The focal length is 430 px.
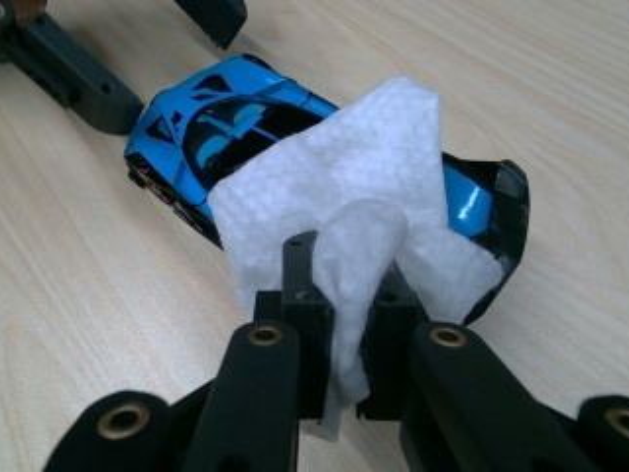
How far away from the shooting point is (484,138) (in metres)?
0.175

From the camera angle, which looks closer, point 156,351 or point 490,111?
point 156,351

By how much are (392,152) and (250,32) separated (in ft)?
0.540

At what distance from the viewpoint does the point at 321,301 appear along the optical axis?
0.074 metres

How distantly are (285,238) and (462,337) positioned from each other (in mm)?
38

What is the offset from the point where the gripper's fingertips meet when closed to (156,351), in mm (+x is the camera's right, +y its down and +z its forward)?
(-55, 32, 27)

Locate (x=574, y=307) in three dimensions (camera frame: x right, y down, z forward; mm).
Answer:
(81, 22, 138)

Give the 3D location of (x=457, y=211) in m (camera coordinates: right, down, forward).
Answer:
(0.033, -0.006, 0.100)

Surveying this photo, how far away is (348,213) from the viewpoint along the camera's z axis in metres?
0.082

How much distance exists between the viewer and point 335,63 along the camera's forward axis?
8.03 inches

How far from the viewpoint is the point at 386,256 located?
0.260 feet

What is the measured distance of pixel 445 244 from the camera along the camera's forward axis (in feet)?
0.288

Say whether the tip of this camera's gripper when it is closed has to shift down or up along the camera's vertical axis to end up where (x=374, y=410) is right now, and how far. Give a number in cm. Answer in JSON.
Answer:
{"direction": "down", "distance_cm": 2.5}

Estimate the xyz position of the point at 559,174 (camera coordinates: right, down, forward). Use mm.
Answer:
(90, -23, 163)

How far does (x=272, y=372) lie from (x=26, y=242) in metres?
0.154

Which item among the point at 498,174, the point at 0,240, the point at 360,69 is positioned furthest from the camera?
the point at 360,69

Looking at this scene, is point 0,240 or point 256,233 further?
point 0,240

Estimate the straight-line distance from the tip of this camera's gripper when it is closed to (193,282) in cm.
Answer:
6.1

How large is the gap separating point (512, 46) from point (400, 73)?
53 millimetres

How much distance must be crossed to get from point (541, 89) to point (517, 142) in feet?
0.107

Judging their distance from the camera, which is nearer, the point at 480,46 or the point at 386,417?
the point at 386,417

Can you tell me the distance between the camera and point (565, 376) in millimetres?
128

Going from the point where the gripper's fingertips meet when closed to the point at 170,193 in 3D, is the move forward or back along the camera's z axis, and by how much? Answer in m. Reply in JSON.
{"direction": "forward", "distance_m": 0.035}

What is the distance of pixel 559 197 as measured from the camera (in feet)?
0.520

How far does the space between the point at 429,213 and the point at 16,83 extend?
23.5 centimetres

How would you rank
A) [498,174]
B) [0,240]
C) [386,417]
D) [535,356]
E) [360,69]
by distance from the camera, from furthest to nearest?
[360,69] > [0,240] > [535,356] > [498,174] > [386,417]

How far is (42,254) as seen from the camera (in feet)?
0.532
